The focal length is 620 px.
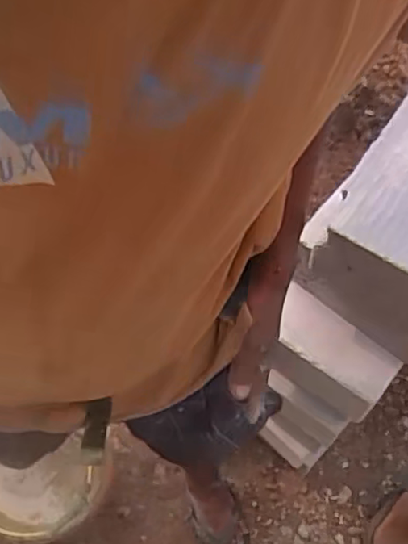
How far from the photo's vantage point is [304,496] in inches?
51.29

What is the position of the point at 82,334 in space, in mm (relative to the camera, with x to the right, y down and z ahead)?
(-68, 37, 358)

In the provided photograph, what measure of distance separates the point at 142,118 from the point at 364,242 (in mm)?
446

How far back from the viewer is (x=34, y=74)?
0.209 m

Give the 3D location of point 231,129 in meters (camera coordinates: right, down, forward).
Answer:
(0.012, -0.055, 0.264)

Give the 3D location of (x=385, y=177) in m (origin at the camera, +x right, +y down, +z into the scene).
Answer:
(0.197, -0.098, 0.678)

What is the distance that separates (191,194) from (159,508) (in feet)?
3.791

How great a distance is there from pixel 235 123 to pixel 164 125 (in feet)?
0.099

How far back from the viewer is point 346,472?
133.2cm

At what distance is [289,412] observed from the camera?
99.7cm

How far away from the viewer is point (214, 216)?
310 mm

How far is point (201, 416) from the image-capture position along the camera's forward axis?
2.151 ft

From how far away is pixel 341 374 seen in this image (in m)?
0.783

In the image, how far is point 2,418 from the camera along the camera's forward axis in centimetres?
54.0

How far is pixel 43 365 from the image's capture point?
37.9cm
